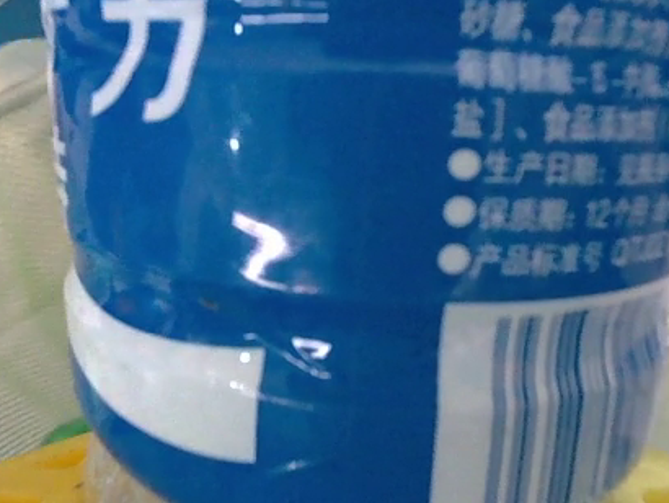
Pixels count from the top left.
[request] Give the depth of the spot at pixel <454, 391> relative to the camera. (Unit: metres) Answer in a sentence.
[reply] The spot at pixel <454, 391> appears at a camera distance of 0.055 m.
[request] Q: distance between the spot at pixel <284, 28> and the spot at pixel <627, 472>, in metres? Answer in a sentence.
[reply] The spot at pixel <284, 28> and the spot at pixel <627, 472> are 0.057 m apart.
[request] Determine whether the spot at pixel <48, 394> is located at a distance greater than 0.2 m from the camera. True or false?
[reply] true
[request] Say the depth of the spot at pixel <129, 374>. (Unit: metres) Answer in a sentence.
[reply] The distance from the camera to the spot at pixel <129, 374> is 0.061 m.
[request] What's the depth of the spot at pixel <41, 182> in this frame, in metres? Answer in a sentence.
[reply] The distance from the camera to the spot at pixel <41, 182> is 0.251 m.
[request] From where this photo was taken, how far away is the spot at pixel <627, 472>, in metres? Answer in a sentence.
[reply] The spot at pixel <627, 472> sits 0.069 m from the camera.
